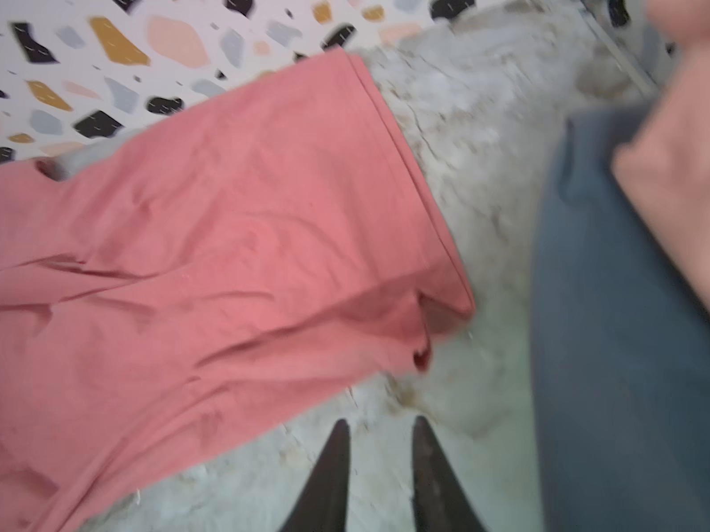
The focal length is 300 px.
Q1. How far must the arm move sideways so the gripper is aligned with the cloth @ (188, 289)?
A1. left by 181 millimetres

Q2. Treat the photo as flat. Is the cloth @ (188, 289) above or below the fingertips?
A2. above

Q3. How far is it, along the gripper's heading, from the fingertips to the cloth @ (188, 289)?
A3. 184 millimetres

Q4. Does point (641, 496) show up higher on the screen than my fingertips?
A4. no

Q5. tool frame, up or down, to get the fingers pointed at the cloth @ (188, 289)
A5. down

